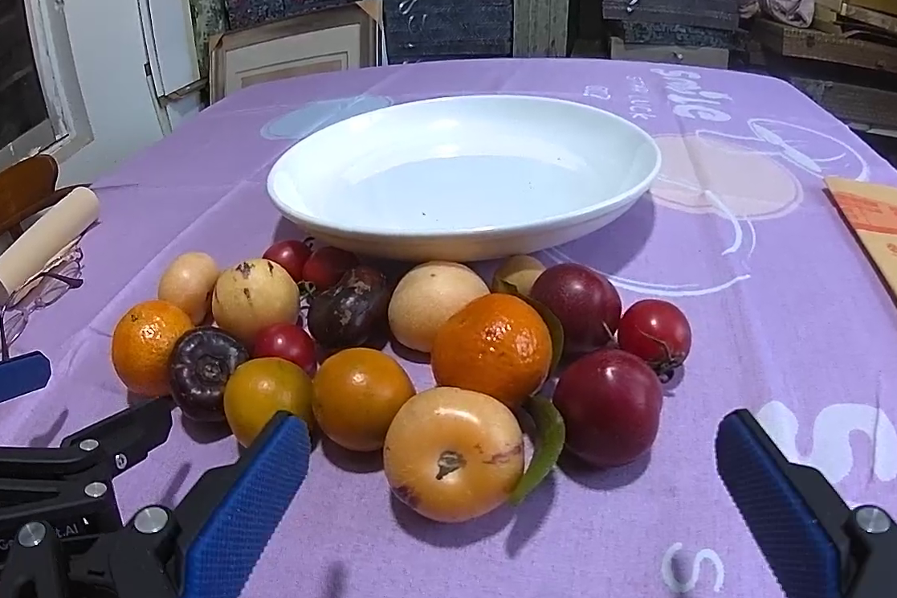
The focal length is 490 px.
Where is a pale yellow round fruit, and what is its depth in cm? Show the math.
Position in the image: (431, 290)
Edges: (393, 335), (465, 266)
Apparent size = √((465 − 393)² + (335 − 266)²) = 100 px
Physical size ≈ 4.4 cm
Depth = focal length × physical size ÷ apparent size = 490 × 4.4 ÷ 100 = 21.6 cm
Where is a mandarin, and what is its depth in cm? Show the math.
Position in the image: (494, 349)
Edges: (439, 329), (551, 362)
Apparent size = √((551 − 439)² + (362 − 329)²) = 117 px
Physical size ≈ 4.3 cm
Depth = focal length × physical size ÷ apparent size = 490 × 4.3 ÷ 117 = 18.0 cm
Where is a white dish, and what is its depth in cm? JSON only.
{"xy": [445, 178], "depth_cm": 34.6}
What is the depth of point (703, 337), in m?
0.221
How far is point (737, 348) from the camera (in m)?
0.213
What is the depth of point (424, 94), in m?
0.582
